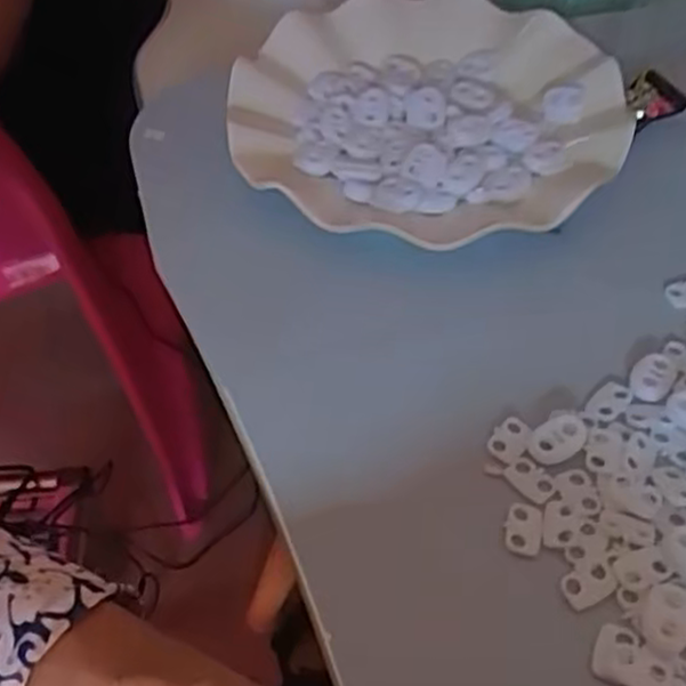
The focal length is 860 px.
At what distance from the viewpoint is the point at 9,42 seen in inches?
26.98

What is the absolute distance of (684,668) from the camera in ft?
0.845

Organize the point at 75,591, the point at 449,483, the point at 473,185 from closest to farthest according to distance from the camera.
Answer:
1. the point at 75,591
2. the point at 449,483
3. the point at 473,185

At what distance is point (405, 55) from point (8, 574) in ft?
1.068

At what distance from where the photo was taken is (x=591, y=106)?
1.337 ft

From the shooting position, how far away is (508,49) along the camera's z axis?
1.472 ft

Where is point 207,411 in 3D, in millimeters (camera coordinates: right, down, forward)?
(-165, 83, 1040)

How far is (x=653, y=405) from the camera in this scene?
1.045ft

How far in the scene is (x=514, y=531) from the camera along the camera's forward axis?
28.7 cm

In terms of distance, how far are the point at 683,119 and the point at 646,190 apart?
0.119 ft

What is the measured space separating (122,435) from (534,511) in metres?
1.325

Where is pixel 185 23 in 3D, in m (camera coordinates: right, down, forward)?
(-0.155, -0.313, 0.863)

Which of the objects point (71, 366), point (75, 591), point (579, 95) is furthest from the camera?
point (71, 366)

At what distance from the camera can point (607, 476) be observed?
300 millimetres

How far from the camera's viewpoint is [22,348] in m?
1.459

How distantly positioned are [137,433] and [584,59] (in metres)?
1.254

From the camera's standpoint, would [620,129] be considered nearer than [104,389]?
Yes

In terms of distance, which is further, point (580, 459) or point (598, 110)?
point (598, 110)

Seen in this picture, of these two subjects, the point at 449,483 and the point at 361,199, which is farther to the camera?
the point at 361,199

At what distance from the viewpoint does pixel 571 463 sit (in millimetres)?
304

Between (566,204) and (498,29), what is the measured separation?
0.463ft

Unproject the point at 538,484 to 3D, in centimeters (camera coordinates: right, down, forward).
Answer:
(6.8, 5.0, 30.0)

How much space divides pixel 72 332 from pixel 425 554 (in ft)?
4.067
